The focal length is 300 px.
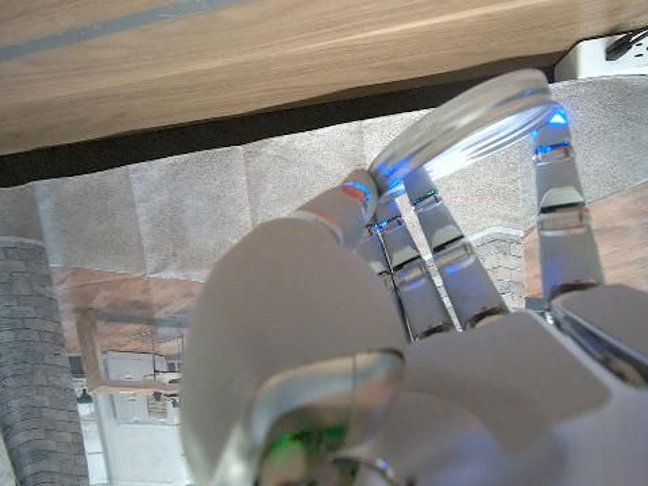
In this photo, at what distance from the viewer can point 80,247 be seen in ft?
2.21

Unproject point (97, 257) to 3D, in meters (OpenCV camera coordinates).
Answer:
(-0.448, 0.029, 0.660)

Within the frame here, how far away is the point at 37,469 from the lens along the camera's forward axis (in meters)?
0.76

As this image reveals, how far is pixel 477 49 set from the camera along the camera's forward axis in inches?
15.83

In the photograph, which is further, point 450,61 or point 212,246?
point 212,246

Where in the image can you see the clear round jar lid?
(486, 120)

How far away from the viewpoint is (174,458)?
0.64 metres

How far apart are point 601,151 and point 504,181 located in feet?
0.43

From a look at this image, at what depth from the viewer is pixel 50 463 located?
0.75 m

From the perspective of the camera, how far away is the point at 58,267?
27.26 inches

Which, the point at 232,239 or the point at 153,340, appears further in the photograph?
the point at 153,340

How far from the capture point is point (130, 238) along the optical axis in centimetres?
63.1

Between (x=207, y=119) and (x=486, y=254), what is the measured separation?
54.8 cm

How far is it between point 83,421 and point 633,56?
115.9 cm

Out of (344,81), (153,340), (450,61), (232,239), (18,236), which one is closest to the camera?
(450,61)

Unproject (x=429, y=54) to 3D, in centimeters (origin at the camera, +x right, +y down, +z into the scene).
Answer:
(15.0, -24.0, 41.3)

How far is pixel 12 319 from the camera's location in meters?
0.74

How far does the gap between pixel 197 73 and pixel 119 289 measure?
1.419 feet
